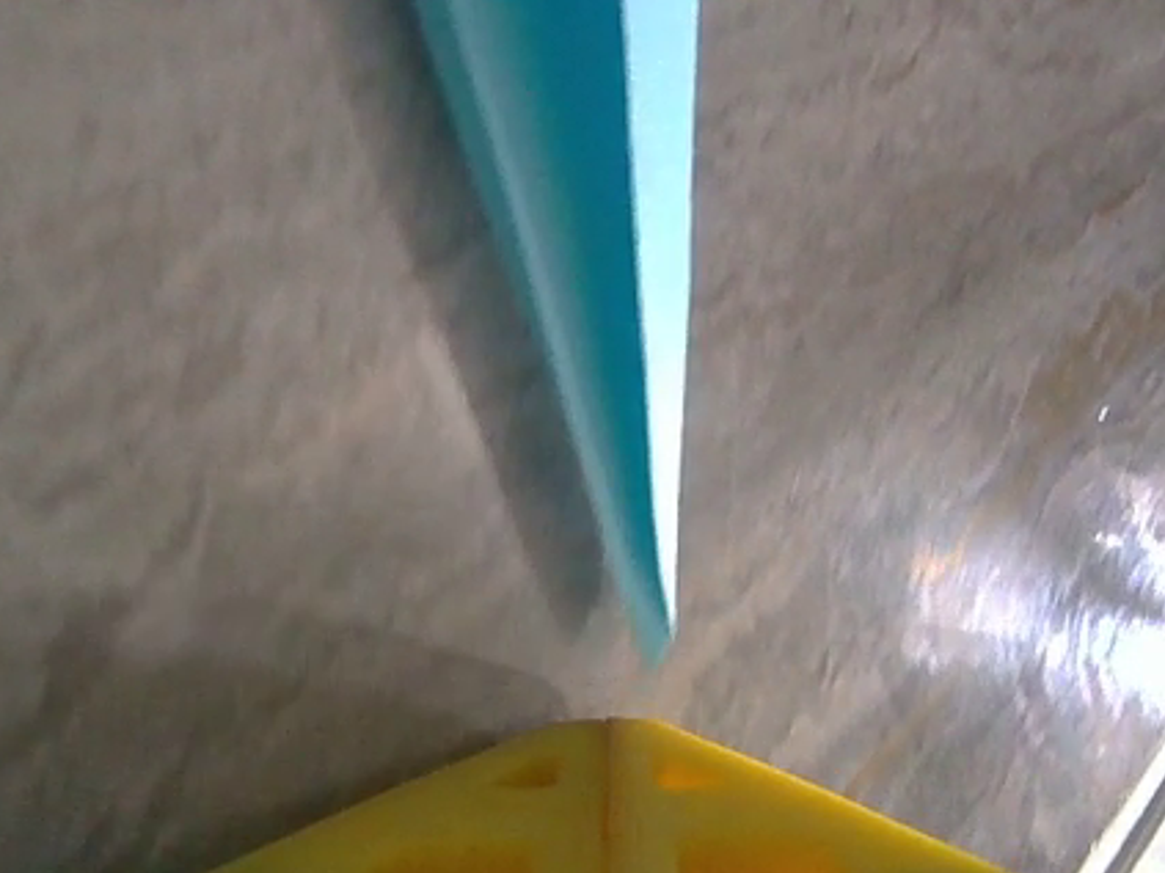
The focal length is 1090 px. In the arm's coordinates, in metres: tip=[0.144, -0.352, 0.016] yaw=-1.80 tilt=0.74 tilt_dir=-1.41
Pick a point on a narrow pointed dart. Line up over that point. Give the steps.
Narrow pointed dart: pixel (588, 133)
Where the gripper would land: (583, 775)
Error right in the image: about -0.008 m
Error up in the image: about 0.053 m
Image right, in the arm's axes = (cos(yaw), sin(yaw)) = (cos(-1.80), sin(-1.80)) = (-0.227, -0.974)
Image up, in the arm's axes = (-sin(yaw), cos(yaw)) = (0.974, -0.227)
Move = error right * image right + error up * image up = -0.008 * (-0.227, -0.974) + 0.053 * (0.974, -0.227) = (0.053, -0.004) m
Goal = tip + move = (0.144, -0.352) + (0.053, -0.004) = (0.197, -0.356) m
Length of the move = sqrt(0.053^2 + (-0.004)^2) = 0.053 m
Lined up already (within 0.02 m)? 0.053 >= 0.02, so no
